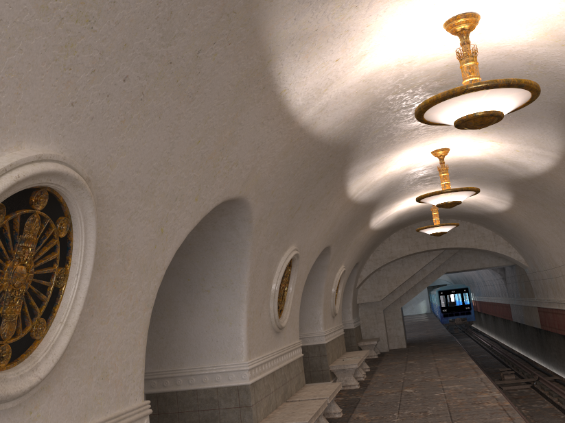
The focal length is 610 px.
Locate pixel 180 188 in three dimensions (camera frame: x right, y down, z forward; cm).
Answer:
(-75, -17, 447)

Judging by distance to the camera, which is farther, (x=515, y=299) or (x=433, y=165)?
(x=515, y=299)

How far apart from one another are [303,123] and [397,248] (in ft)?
45.7

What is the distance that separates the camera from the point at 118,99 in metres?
3.24

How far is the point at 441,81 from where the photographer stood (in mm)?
6579

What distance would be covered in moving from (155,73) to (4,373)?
1.73 metres

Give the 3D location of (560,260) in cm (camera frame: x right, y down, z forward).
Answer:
(655, 116, 1434)

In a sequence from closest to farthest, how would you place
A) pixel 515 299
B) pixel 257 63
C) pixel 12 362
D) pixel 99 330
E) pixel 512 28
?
pixel 12 362
pixel 99 330
pixel 257 63
pixel 512 28
pixel 515 299

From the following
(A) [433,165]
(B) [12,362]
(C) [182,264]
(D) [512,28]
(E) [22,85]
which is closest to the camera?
(E) [22,85]

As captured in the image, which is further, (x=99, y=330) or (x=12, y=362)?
(x=99, y=330)

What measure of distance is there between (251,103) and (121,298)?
69.1 inches

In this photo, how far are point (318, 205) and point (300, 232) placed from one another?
47cm

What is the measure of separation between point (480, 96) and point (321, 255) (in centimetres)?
776

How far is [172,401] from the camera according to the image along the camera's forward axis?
7153 millimetres

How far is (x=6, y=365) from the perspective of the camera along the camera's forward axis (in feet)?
9.64

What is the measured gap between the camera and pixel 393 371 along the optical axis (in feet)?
48.6

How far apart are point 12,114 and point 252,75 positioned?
2.06 metres

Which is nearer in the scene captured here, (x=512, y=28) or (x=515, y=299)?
(x=512, y=28)

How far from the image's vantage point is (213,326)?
7148mm

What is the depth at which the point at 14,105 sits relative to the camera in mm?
2596

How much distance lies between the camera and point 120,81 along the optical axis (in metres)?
3.17

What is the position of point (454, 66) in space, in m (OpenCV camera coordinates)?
(1.76, -1.48, 6.22)

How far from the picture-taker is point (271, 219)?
706 cm
